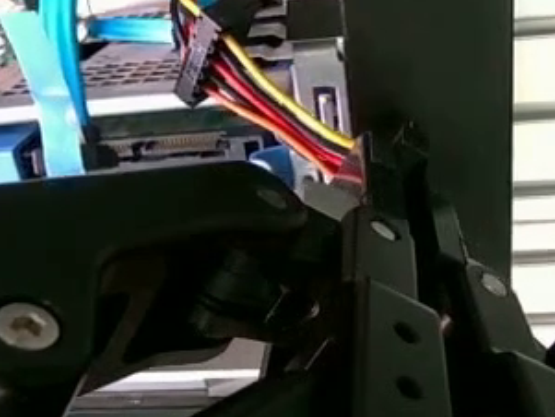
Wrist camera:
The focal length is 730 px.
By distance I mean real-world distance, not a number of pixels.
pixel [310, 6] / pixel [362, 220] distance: 63 mm
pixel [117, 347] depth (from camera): 101 mm
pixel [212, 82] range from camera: 162 mm
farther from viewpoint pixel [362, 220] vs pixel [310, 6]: pixel [310, 6]
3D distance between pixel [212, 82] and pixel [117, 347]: 77 mm
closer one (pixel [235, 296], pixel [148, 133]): pixel [235, 296]
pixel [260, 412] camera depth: 81 mm
